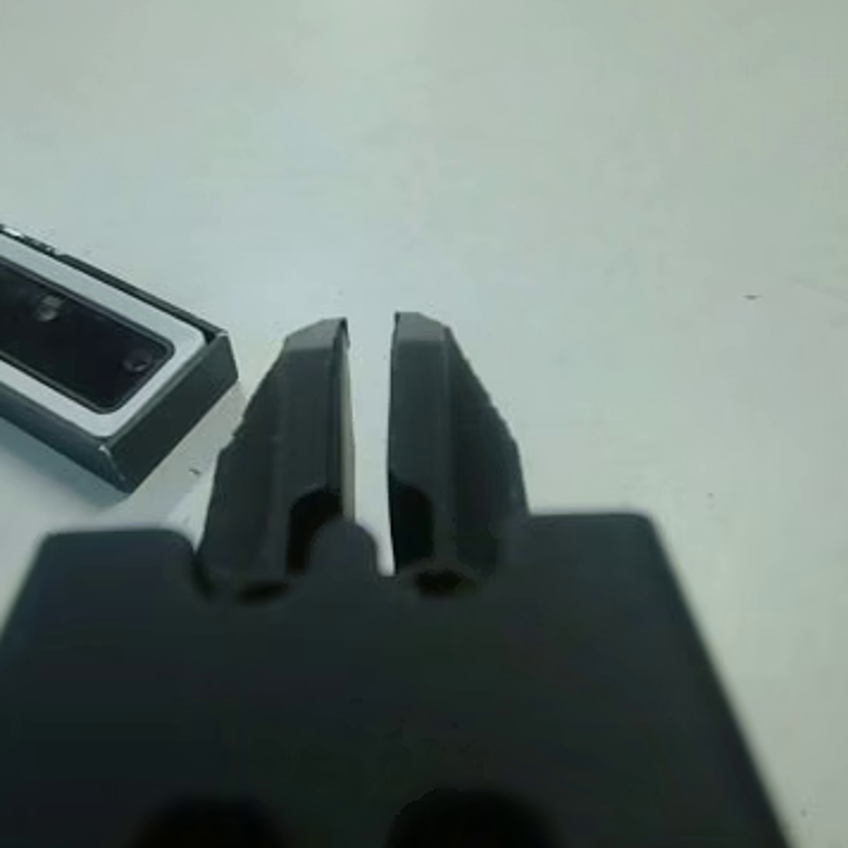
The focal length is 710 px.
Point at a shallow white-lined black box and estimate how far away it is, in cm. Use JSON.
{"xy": [48, 339], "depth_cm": 20.6}
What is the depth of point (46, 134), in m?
0.315
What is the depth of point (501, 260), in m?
0.255
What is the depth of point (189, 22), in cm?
39.0
